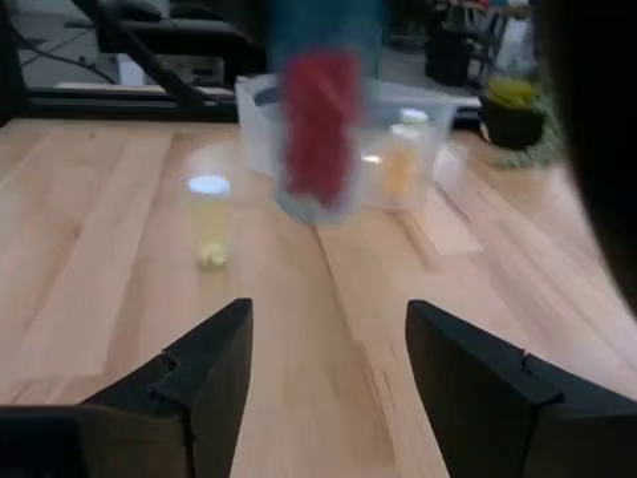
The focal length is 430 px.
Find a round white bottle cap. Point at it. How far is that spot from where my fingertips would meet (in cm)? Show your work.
Where the fingertips would meet: pixel (335, 316), depth: about 10.9 cm
Round white bottle cap: pixel (205, 185), depth: about 27.9 cm
Ahead = object depth - fingertip depth = 27.9 - 10.9 = 17.0 cm
Right of the fingertips: about -6.8 cm
Down from the fingertips: about -5.6 cm
Straight-line distance = sqrt(ahead^2 + right^2 + down^2) = sqrt(17.0^2 + (-6.8)^2 + (-5.6)^2) = 19.1 cm
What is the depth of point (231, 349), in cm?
8.0
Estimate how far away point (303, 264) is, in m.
0.318
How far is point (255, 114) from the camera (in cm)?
41.2
